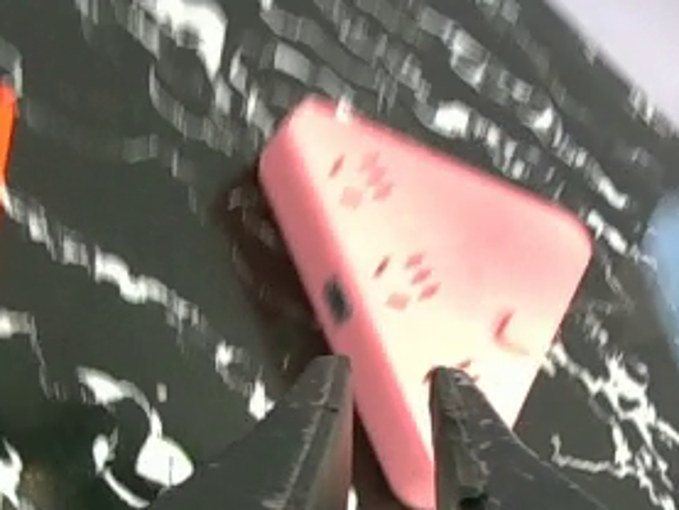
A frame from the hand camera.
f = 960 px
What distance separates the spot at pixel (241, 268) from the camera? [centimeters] That's 34.4 centimeters.
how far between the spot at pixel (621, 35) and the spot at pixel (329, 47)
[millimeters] Roughly 265 millimeters.
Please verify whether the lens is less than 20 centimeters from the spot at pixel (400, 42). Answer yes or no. no
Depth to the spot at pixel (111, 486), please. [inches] 10.9 inches from the camera.
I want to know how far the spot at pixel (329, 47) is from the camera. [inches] I'd say 17.3 inches.
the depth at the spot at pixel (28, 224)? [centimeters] I'd say 30.3 centimeters.
